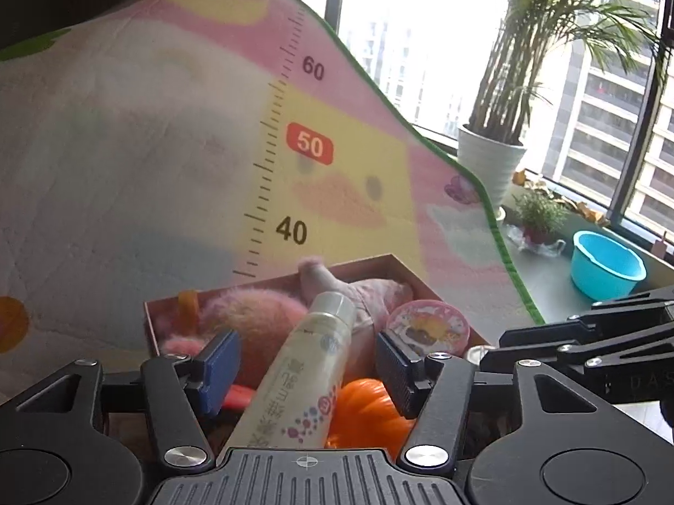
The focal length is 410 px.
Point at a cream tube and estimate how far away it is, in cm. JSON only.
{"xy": [290, 409], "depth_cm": 16.4}
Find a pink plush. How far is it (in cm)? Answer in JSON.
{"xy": [375, 298], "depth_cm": 28.0}
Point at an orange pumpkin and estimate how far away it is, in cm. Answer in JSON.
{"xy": [366, 419], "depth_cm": 17.8}
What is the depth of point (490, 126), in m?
1.581
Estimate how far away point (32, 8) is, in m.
0.716
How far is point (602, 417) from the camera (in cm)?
6.0
